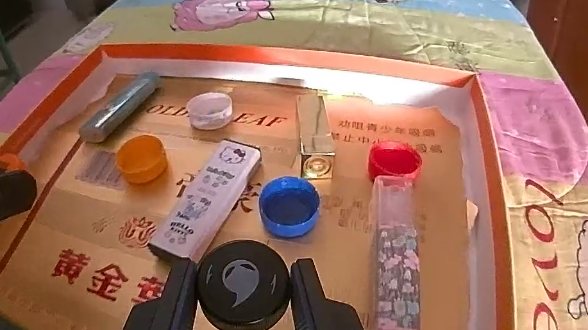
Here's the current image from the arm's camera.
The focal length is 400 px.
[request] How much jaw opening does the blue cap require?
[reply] 30 millimeters
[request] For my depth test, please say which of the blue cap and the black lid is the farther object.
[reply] The blue cap
